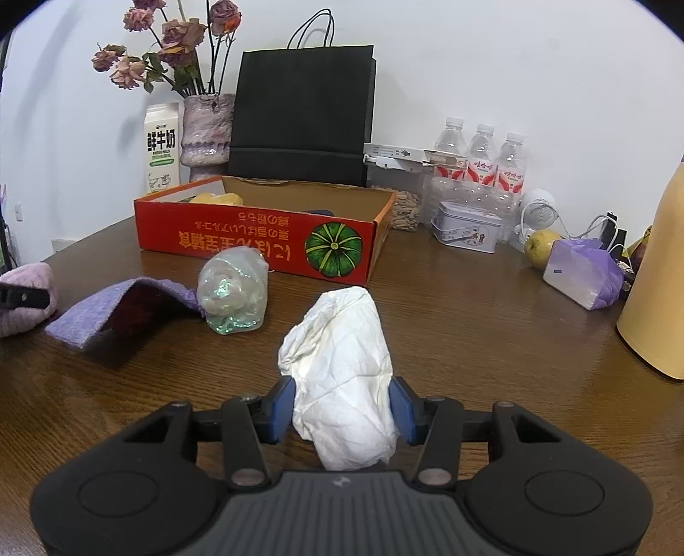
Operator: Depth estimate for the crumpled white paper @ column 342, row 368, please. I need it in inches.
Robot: 5.1 inches or so.
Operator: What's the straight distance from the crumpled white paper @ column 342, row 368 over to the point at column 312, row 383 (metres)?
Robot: Roughly 0.014 metres in a straight line.
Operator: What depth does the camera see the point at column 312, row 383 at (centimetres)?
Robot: 12.9 centimetres, roughly.
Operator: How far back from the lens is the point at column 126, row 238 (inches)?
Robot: The depth is 16.6 inches.
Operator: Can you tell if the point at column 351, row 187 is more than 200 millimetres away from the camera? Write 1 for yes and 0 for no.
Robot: 1
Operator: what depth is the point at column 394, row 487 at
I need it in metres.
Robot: Close to 0.053 metres.
